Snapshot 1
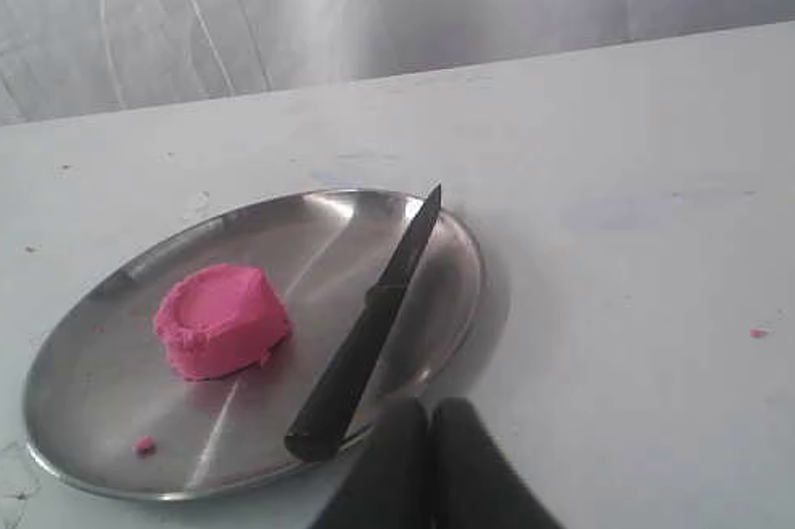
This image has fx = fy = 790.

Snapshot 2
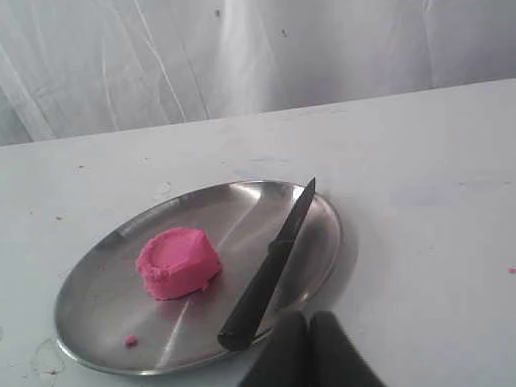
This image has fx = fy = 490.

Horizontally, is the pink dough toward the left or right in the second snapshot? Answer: left
